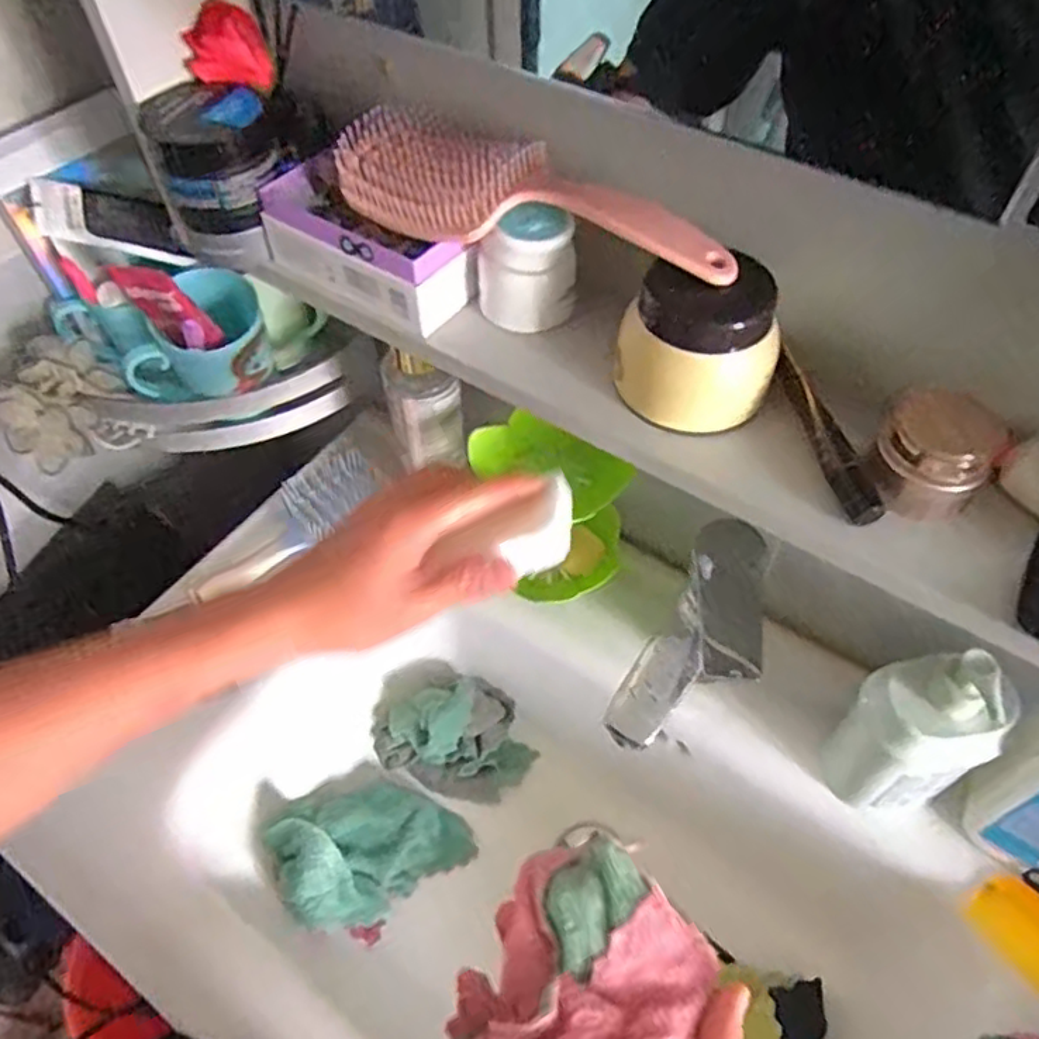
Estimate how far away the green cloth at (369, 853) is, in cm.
62.1
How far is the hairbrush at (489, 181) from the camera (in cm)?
41.8
